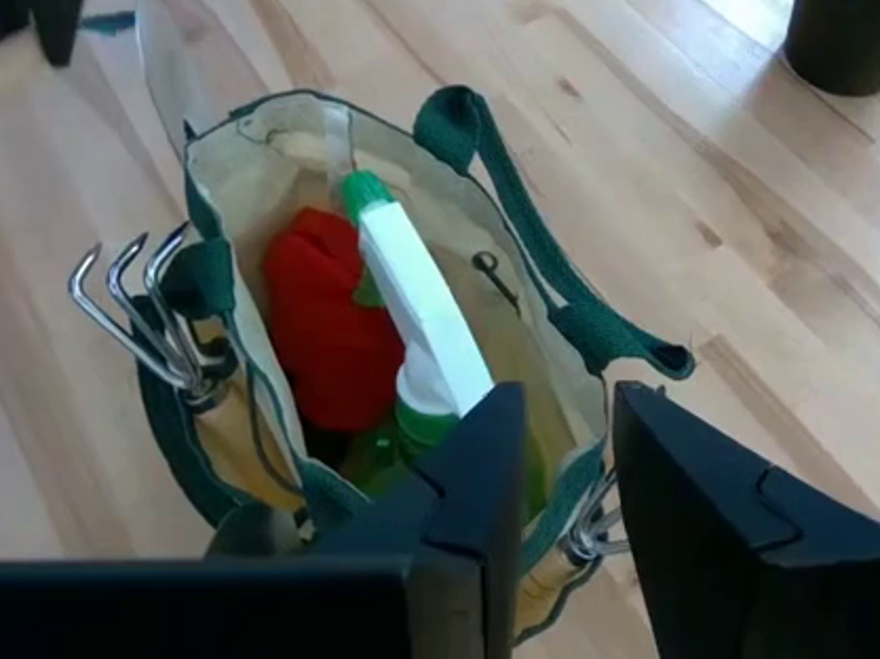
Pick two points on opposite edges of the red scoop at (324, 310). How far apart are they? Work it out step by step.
Physical span ~ 9.5 cm
Endpoints: (289, 223), (371, 427)
Apparent span = sqrt((371 - 289)**2 + (427 - 223)**2) = 220 px
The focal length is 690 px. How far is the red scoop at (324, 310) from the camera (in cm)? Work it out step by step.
Depth = focal length * physical span / apparent span = 690 * 9.5 / 220 = 29.8 cm
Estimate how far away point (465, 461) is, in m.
0.076
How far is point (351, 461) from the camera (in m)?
0.300
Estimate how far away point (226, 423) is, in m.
0.243
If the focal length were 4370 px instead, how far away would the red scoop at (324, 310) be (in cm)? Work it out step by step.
Depth = focal length * physical span / apparent span = 4370 * 9.5 / 220 = 188.7 cm
